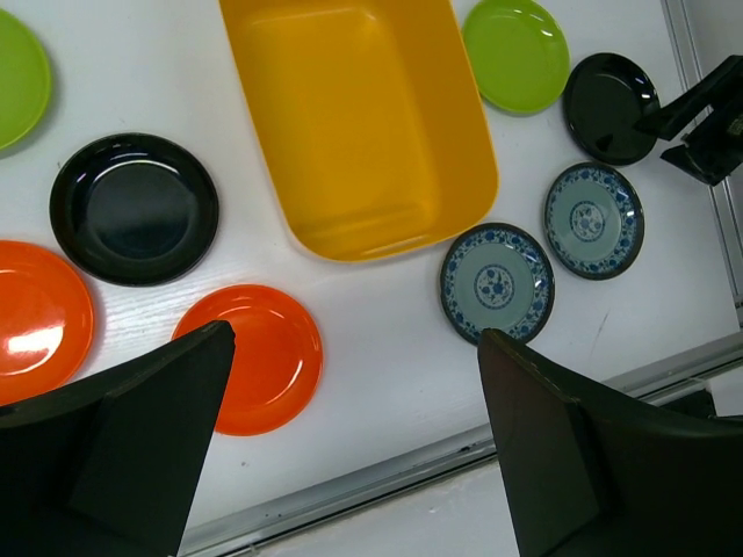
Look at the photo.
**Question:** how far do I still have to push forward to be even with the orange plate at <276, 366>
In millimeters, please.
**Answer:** Approximately 151 mm.

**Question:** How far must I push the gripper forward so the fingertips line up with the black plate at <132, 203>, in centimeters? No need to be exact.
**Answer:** Approximately 26 cm.

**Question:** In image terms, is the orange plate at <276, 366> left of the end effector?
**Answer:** Yes.

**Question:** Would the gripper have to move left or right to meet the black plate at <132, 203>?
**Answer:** Left.

